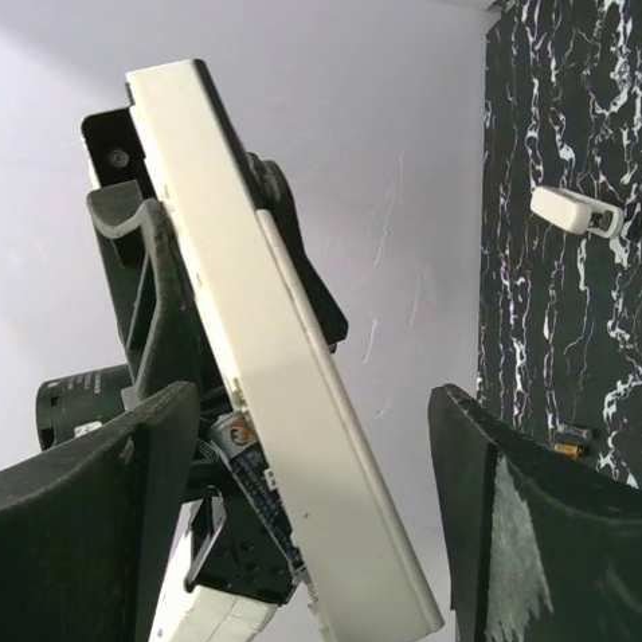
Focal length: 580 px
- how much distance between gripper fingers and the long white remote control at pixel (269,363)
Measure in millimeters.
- That's about 26 millimeters.
